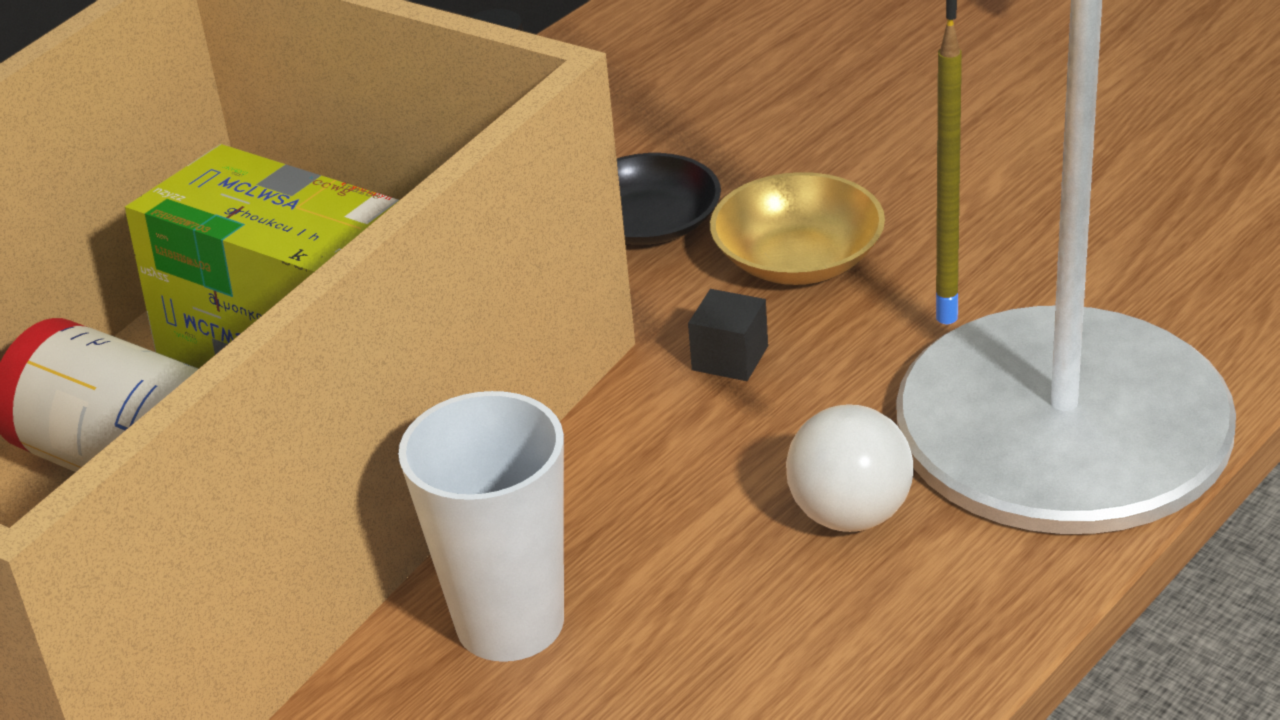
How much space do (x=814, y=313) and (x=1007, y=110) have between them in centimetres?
21.8

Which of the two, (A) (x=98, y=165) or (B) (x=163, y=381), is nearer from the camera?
(B) (x=163, y=381)

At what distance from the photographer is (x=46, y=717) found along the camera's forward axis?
812 millimetres

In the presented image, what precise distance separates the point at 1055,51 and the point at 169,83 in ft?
1.712

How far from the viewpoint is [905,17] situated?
1.336 m

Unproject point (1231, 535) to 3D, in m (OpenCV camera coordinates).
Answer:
(0.589, 0.175, 2.155)

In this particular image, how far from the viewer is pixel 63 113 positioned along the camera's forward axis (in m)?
1.058

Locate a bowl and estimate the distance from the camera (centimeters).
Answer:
(797, 226), 116.3 centimeters

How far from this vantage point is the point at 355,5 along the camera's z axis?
1051 mm

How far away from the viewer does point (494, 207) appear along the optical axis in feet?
3.125

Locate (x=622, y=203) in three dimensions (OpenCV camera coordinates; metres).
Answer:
(-0.010, -0.086, 1.193)

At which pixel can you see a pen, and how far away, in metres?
(948, 176), 0.839 metres

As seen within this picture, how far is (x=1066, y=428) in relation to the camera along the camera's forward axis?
1.002m

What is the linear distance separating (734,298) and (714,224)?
0.073 m

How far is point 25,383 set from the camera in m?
1.015

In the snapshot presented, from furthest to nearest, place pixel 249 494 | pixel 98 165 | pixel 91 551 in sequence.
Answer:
pixel 98 165
pixel 249 494
pixel 91 551

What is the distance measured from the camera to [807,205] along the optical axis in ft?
3.823

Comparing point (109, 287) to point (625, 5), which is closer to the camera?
point (109, 287)

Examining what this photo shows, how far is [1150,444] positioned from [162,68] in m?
0.527
